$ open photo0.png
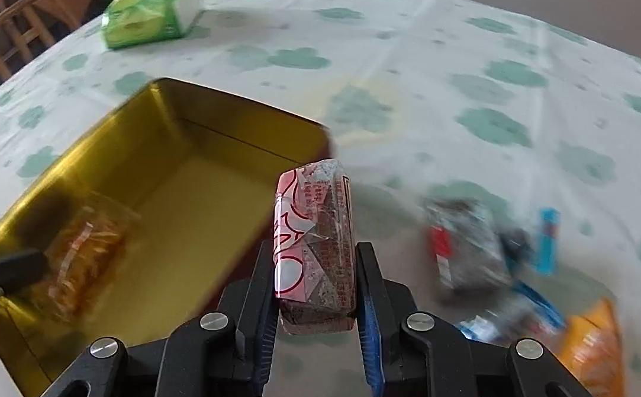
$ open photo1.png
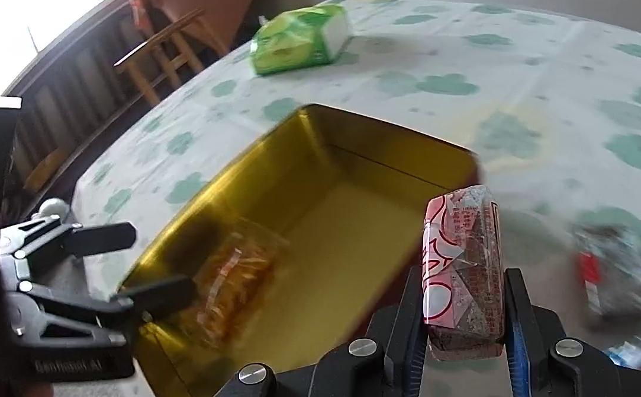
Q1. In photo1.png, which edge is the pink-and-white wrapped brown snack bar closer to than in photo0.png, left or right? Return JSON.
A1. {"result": "right"}

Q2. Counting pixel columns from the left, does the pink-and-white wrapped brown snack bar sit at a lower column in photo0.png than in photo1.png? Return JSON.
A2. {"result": "yes"}

